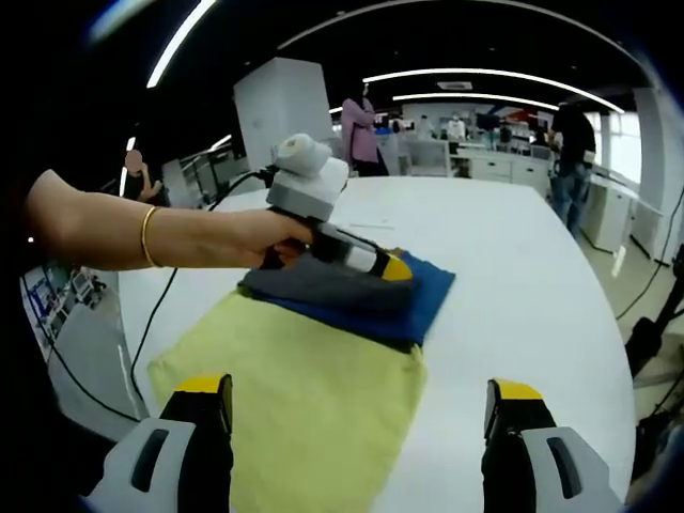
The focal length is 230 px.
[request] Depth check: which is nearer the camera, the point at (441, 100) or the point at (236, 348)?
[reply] point at (236, 348)
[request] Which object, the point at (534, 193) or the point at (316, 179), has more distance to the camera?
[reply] point at (534, 193)
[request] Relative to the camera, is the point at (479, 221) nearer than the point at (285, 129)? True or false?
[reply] true
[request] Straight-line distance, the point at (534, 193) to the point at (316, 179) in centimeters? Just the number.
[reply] 87.6
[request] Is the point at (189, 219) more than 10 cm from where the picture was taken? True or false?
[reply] true
